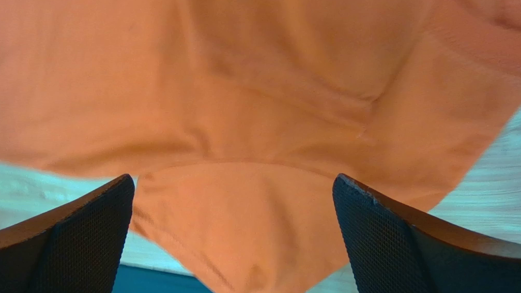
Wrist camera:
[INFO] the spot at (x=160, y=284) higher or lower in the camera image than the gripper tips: lower
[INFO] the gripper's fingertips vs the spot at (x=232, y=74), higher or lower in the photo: lower
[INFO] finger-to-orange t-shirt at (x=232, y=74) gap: 9 centimeters
